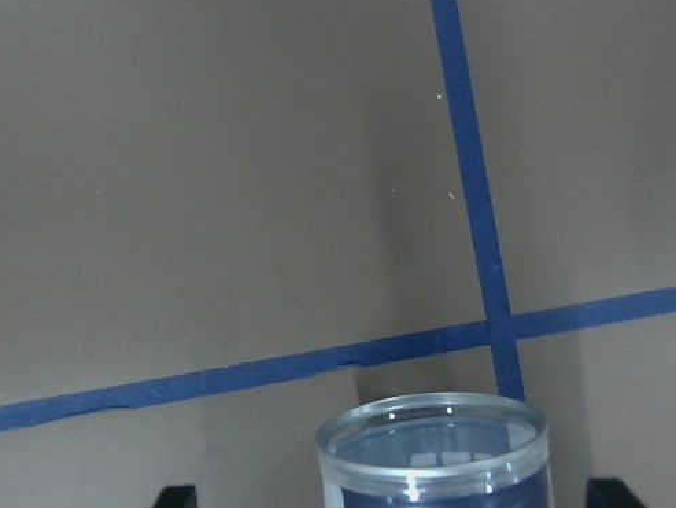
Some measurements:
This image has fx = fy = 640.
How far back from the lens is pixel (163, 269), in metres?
0.239 m.
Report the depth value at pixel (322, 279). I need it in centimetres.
24.0 cm.
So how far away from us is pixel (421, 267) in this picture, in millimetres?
240 mm.
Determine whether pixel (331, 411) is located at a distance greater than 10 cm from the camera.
Yes.
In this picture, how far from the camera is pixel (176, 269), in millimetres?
239 mm.
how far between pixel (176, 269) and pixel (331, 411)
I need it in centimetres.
7.9 cm.
